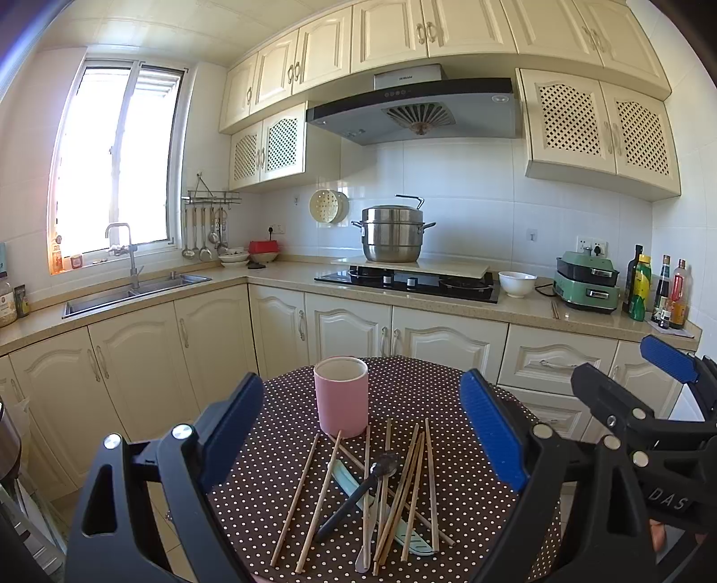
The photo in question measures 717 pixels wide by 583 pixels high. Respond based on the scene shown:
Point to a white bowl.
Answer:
(517, 283)

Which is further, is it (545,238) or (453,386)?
(545,238)

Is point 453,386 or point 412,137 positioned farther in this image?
point 412,137

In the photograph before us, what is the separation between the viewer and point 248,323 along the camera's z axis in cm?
138.6

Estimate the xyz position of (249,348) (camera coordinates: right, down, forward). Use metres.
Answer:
(-0.612, 0.265, 1.410)

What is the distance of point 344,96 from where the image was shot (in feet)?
3.893

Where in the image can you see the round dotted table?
(453, 395)

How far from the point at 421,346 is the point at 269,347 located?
83.6 cm

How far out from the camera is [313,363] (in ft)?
4.051

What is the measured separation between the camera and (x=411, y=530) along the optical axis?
0.219 meters

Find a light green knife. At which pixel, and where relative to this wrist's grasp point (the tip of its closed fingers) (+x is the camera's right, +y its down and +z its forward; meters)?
(403, 534), offset (0.047, 0.223, 0.089)

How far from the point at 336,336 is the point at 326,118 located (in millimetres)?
961

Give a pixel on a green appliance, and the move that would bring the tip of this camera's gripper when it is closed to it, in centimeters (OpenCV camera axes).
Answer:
[587,287], offset (76.2, -7.9, 56.4)

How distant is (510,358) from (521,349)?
0.159ft

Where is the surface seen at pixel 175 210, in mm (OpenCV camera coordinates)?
(-1201, -581, 1426)

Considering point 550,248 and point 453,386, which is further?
point 550,248

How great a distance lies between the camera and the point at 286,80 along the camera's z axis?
1132 millimetres

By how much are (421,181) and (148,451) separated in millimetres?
1522

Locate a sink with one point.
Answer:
(130, 292)

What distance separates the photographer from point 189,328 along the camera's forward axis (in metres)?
1.074

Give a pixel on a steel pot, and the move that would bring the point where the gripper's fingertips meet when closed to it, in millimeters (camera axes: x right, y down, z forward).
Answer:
(392,233), offset (132, -314, 1004)

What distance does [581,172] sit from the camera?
762 millimetres

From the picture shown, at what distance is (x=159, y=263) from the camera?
135.0 centimetres
